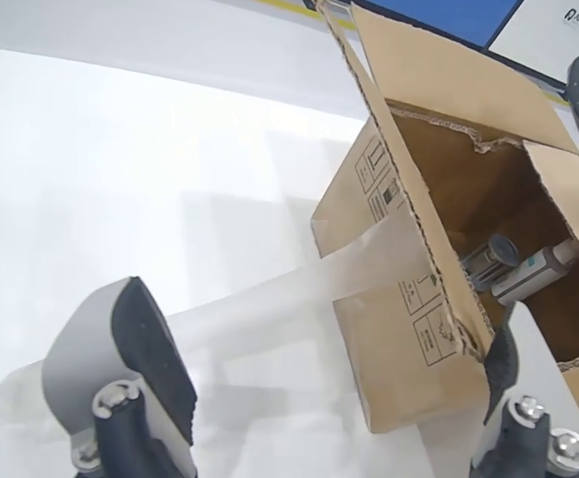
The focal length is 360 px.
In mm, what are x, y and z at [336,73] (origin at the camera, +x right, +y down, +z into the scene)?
(234, -805, 1859)

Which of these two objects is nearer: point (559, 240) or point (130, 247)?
point (130, 247)

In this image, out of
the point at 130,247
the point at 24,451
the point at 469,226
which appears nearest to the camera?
the point at 24,451

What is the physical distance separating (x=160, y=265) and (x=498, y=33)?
305.7 cm

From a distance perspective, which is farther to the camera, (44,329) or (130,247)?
(130,247)

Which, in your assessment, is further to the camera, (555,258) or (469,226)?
(469,226)

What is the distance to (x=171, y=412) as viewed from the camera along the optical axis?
9.2 centimetres

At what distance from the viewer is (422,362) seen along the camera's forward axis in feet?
0.750

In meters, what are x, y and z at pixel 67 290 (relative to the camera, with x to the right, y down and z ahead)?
(-0.174, 0.040, 0.294)

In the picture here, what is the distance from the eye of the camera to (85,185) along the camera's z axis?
0.357 m

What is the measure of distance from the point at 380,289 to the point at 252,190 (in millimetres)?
205

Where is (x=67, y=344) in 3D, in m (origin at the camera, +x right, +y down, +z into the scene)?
(-0.055, 0.026, 0.090)

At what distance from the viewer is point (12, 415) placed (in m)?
0.234

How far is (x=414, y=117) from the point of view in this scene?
1.031ft

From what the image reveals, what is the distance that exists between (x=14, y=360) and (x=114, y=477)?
0.800 feet

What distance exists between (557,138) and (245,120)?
1.236 ft

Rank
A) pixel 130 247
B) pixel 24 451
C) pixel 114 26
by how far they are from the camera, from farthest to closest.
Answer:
1. pixel 114 26
2. pixel 130 247
3. pixel 24 451

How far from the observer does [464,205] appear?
44.1 centimetres

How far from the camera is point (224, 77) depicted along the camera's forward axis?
5.092 feet

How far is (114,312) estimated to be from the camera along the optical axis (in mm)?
96

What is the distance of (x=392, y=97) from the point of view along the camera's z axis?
0.303m

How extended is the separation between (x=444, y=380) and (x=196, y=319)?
187 millimetres

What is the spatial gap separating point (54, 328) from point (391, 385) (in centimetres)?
25.6
